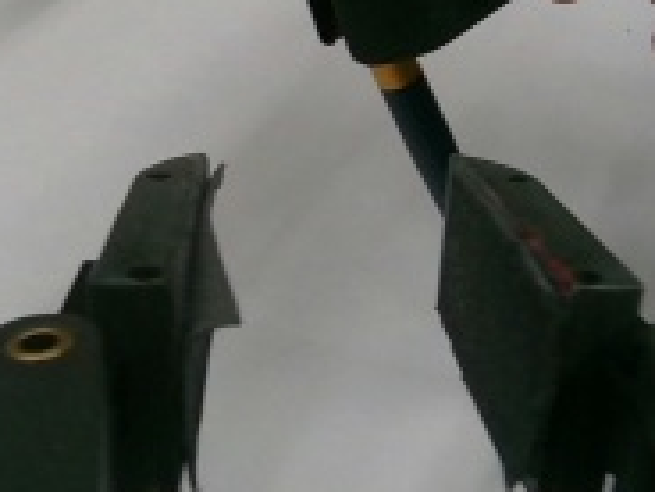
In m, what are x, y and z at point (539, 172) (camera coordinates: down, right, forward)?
(-0.024, 0.068, 0.260)

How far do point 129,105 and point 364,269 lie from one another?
0.310 ft

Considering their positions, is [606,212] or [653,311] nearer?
[653,311]

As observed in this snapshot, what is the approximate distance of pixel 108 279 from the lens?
0.245 feet

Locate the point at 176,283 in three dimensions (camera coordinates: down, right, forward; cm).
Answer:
(0.4, -1.5, 7.6)

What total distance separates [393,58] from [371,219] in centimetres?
12.4

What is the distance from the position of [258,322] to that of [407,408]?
1.71 inches

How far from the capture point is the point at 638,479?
0.250 ft

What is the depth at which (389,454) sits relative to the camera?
0.623 ft

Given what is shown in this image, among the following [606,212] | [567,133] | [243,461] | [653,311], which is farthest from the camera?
[567,133]

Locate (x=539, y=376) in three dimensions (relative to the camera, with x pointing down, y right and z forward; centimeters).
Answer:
(1.3, 2.1, 8.0)

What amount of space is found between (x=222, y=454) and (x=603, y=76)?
206 millimetres

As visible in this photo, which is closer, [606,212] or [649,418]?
[649,418]

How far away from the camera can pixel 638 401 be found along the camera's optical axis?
0.247 ft

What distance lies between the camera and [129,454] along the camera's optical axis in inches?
3.10

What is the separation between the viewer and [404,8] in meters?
0.11

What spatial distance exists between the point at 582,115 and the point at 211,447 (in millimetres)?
180

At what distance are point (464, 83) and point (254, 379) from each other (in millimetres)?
143

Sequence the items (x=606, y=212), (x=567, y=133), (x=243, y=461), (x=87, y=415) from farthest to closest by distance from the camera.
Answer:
(x=567, y=133), (x=606, y=212), (x=243, y=461), (x=87, y=415)

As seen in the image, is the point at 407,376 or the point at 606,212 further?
the point at 606,212

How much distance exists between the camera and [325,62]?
277 mm

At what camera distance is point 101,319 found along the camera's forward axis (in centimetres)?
7.5

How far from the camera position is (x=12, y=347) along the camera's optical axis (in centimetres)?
6.9
